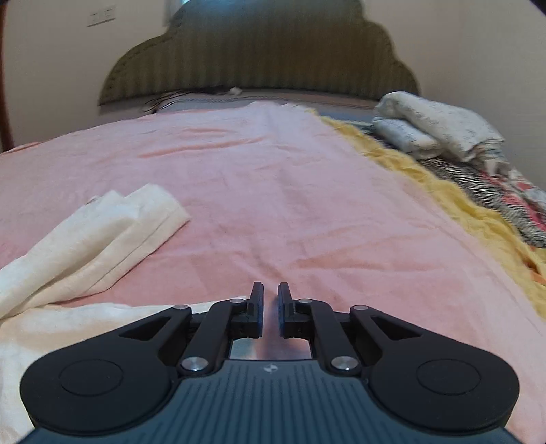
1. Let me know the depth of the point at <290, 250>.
0.220 metres
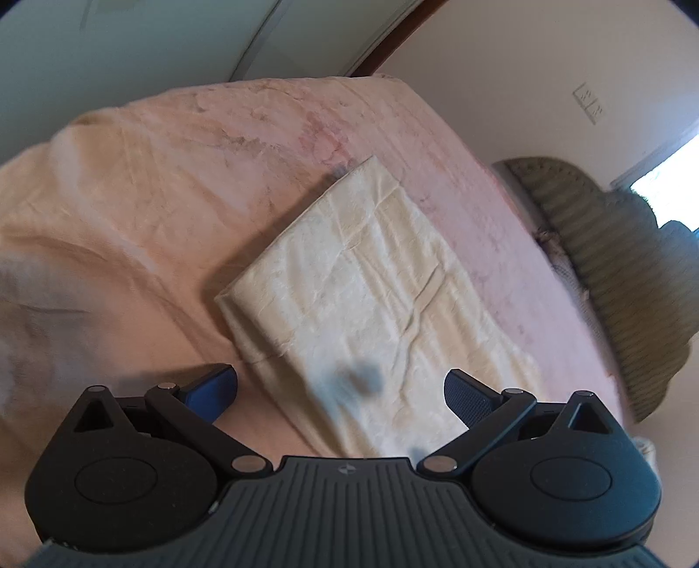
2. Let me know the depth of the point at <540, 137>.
1.121 metres
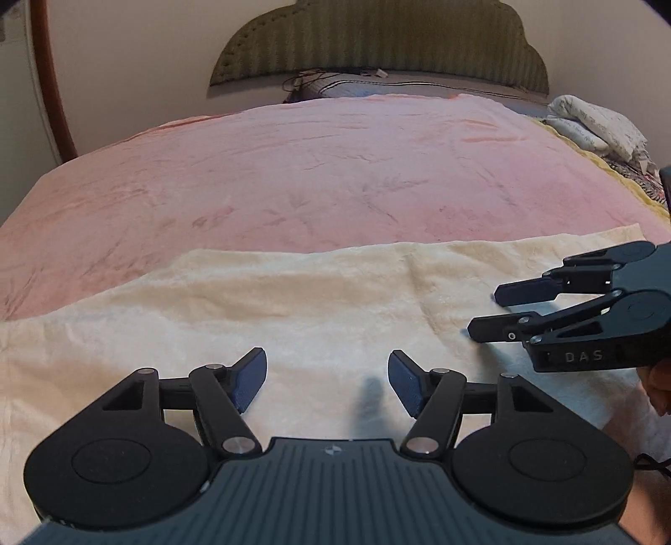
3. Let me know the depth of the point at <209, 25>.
0.890 metres
